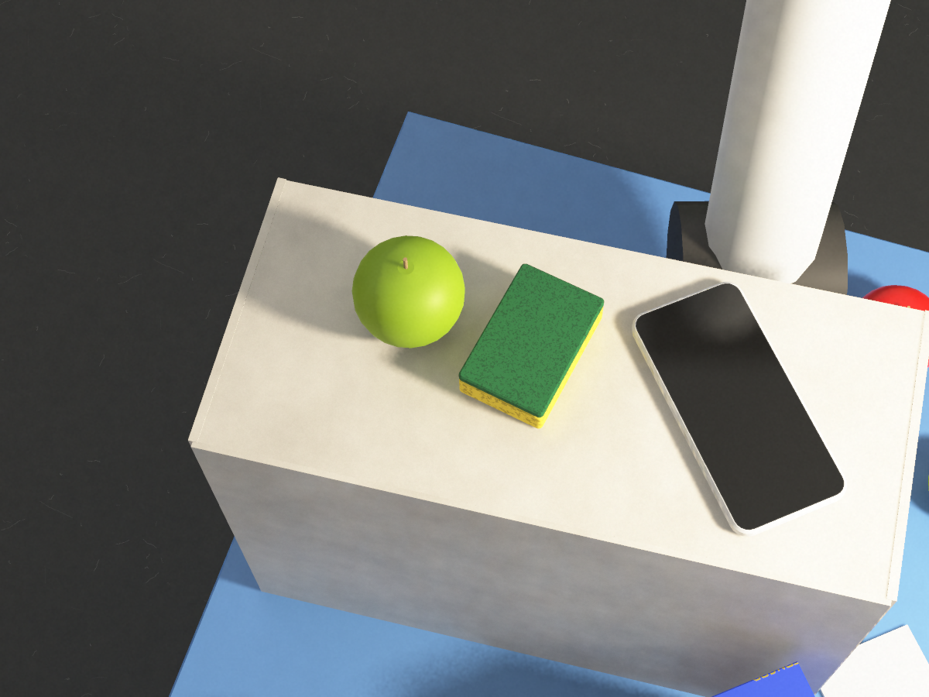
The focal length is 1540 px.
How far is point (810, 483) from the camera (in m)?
0.913
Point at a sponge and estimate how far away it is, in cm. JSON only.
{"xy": [531, 345], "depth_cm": 93.6}
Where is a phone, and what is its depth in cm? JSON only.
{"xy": [738, 409], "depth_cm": 93.4}
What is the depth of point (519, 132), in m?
2.254
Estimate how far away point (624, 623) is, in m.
1.055
